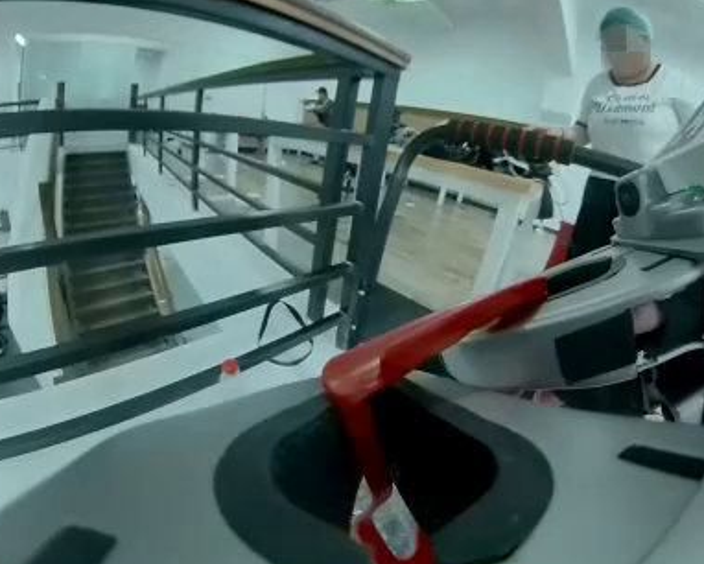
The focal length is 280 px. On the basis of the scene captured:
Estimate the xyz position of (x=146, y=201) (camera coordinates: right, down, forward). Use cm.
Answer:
(-264.3, -92.5, 304.9)

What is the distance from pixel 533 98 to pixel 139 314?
20.792ft

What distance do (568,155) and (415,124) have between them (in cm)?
490.2

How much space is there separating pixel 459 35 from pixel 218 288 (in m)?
4.97

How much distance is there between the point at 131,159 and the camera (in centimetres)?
392.4

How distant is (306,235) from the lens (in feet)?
3.16

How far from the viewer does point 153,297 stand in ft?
12.13

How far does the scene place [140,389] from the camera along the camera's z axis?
0.68 meters

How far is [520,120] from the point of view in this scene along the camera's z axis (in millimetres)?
3229

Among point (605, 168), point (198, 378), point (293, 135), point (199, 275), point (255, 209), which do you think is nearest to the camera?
point (605, 168)

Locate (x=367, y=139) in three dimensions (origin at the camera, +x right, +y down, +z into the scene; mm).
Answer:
(37, -347, 623)

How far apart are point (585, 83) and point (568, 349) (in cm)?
453.6

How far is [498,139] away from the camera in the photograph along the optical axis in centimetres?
34.6

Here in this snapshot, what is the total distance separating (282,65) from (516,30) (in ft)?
14.15

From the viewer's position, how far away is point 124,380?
692 mm

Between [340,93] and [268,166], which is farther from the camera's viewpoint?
[268,166]

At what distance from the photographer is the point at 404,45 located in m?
3.90

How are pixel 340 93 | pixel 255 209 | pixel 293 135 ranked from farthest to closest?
pixel 255 209
pixel 340 93
pixel 293 135

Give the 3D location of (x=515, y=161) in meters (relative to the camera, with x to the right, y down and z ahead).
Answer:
(0.513, -0.364, 0.741)

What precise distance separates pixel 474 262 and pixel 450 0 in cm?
443.9

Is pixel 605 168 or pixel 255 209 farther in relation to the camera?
pixel 255 209

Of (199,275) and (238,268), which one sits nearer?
(238,268)

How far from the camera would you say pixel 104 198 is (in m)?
3.74
